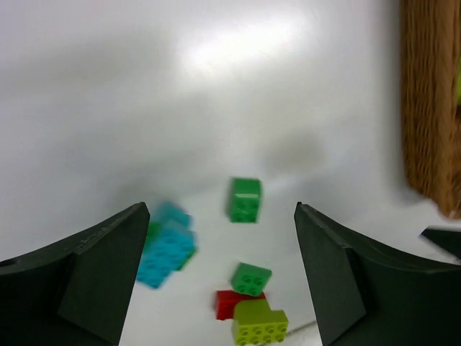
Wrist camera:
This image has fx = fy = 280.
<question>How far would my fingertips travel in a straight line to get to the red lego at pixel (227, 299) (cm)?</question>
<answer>25.3 centimeters</answer>
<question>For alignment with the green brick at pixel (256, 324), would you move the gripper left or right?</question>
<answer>right</answer>
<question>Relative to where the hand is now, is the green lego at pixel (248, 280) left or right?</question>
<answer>right</answer>
